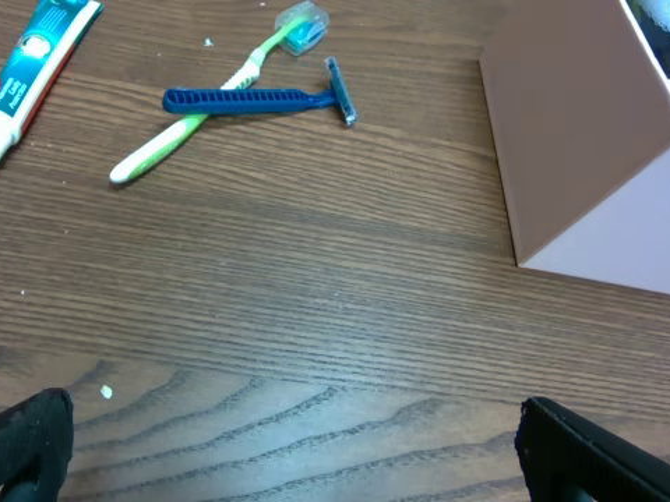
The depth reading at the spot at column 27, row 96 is 20.9 cm.
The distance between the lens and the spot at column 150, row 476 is 15.9 cm.
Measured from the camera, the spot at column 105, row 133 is 23.0 cm away.
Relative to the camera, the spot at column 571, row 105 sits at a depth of 23.5 cm.
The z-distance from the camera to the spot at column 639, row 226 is 21.8 cm.
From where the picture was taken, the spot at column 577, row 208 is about 21.9 cm away.
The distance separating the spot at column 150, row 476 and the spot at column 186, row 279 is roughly 8.1 cm.
